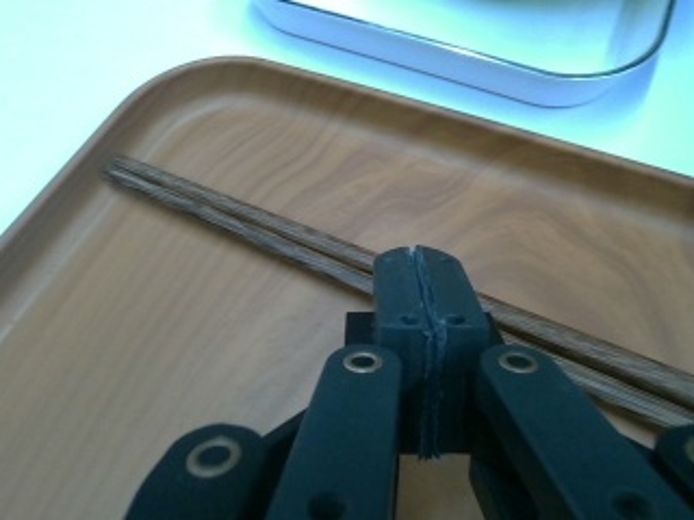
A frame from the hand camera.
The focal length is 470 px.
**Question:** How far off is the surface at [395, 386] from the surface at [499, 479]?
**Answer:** Looks like 22 mm.

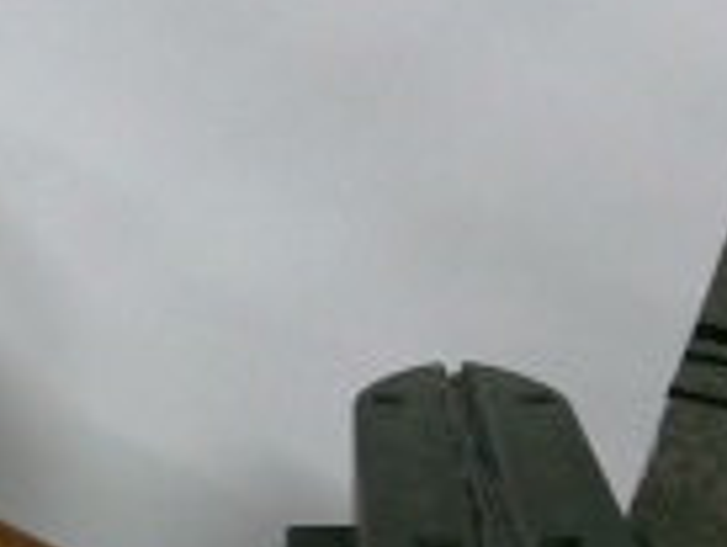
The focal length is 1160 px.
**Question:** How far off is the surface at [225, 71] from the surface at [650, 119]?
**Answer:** Looks like 56 mm.

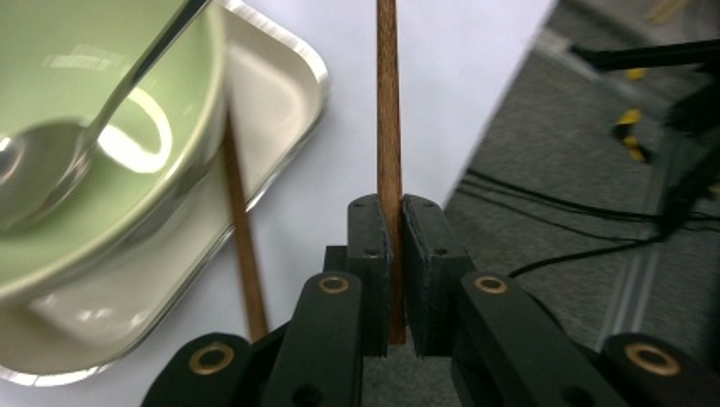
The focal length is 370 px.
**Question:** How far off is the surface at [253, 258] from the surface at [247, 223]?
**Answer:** Looks like 13 mm.

